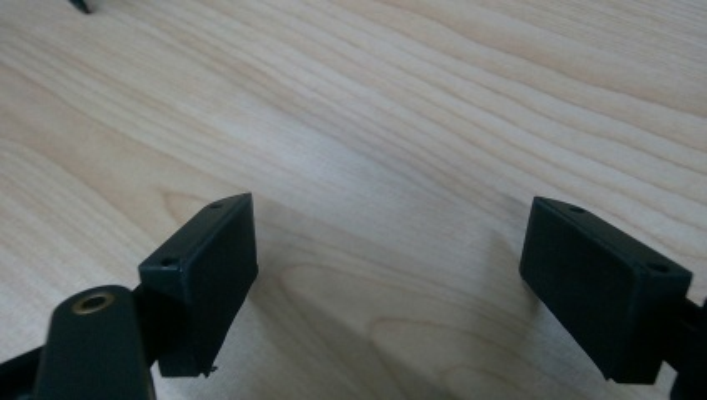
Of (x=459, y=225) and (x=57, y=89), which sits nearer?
(x=459, y=225)

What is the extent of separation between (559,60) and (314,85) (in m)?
0.093

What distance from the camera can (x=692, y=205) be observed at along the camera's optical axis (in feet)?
0.367

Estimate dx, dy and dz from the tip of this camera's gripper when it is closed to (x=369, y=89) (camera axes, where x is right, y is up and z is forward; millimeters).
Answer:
(-3, 47, 21)

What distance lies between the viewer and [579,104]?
128 mm

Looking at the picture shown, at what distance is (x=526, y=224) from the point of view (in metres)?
0.111

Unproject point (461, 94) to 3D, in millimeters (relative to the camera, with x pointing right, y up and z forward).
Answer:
(39, 38, 132)

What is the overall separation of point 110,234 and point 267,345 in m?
0.062

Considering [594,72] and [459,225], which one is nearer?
[459,225]

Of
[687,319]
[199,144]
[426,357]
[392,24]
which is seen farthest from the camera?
[392,24]

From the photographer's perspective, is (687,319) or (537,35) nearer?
(687,319)

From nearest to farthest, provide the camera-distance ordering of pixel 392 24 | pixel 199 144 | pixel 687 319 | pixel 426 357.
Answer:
pixel 687 319 < pixel 426 357 < pixel 199 144 < pixel 392 24

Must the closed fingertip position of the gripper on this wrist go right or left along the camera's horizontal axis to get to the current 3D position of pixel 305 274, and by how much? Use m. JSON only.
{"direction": "left", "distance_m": 0.023}

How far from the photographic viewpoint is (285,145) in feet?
0.410

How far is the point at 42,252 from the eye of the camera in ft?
0.367

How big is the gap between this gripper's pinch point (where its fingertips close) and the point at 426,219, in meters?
0.014

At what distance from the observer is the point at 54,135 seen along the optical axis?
130mm

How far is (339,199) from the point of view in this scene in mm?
116

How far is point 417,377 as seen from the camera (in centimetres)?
9.5

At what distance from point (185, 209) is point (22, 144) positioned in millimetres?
70

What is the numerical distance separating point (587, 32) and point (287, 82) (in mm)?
119

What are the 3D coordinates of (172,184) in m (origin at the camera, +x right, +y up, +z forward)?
(-0.060, 0.005, 0.120)

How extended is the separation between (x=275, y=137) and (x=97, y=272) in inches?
2.71

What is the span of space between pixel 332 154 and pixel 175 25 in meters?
0.093

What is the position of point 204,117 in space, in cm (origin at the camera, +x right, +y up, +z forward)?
(-5.4, 3.0, 13.1)

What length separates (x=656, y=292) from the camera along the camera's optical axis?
5.9cm

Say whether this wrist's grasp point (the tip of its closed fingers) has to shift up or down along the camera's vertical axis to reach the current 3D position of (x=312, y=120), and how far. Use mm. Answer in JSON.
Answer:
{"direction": "up", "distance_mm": 35}
